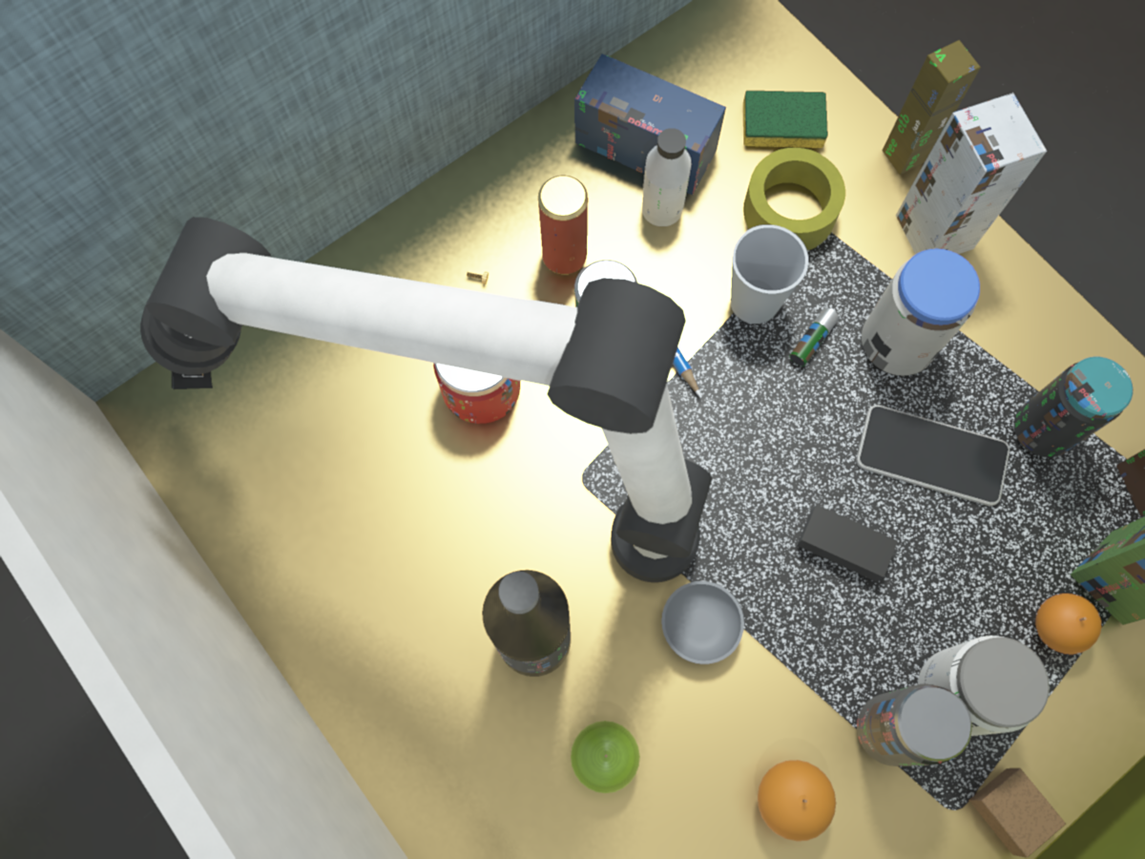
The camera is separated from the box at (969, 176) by 106.5 centimeters.
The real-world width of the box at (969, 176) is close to 9.7 centimeters.
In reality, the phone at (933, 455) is 7.4 centimeters wide.
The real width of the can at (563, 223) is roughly 5.0 centimeters.
